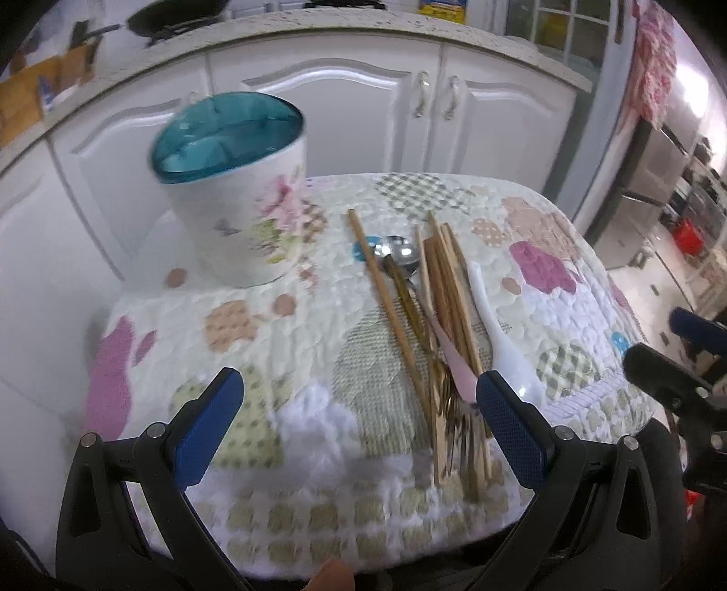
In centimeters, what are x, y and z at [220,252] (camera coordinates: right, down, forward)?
(-10.4, -3.4, 19.1)

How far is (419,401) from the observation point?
0.17 m

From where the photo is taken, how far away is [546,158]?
2.033 feet

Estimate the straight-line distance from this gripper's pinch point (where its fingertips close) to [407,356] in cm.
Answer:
7.0

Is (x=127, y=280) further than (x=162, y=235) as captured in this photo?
No

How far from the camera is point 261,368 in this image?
0.18 meters

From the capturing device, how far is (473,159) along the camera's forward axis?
1.995 ft

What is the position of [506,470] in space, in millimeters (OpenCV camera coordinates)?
(96, 113, 138)

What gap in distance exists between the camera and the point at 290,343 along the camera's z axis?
0.650 feet

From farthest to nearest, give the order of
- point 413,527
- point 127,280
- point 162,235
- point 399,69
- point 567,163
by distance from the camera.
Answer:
point 567,163
point 399,69
point 162,235
point 127,280
point 413,527

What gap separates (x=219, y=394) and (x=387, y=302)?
152 millimetres

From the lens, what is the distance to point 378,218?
0.29m

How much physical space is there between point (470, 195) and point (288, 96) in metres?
0.38

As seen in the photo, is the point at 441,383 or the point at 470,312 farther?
the point at 470,312

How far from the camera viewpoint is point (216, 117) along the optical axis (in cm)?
19.1

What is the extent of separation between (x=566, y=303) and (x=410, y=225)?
0.19m

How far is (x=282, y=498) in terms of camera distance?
0.427ft

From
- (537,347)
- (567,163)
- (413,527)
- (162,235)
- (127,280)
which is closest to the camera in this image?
(413,527)

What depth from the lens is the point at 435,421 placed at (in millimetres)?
158

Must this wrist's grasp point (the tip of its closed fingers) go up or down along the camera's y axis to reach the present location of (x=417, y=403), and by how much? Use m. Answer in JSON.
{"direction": "down", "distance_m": 0.035}

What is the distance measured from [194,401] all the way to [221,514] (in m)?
0.11

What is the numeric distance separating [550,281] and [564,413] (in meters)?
0.14

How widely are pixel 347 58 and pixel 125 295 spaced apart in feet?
1.70

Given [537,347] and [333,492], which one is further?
[537,347]

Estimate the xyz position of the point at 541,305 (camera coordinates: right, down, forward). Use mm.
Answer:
(174, 8, 227)

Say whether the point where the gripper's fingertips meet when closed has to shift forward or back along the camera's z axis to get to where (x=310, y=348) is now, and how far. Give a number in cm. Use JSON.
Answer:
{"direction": "forward", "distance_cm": 6.5}

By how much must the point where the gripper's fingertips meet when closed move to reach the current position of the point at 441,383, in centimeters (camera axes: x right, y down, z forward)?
(5.3, 2.0, 3.8)
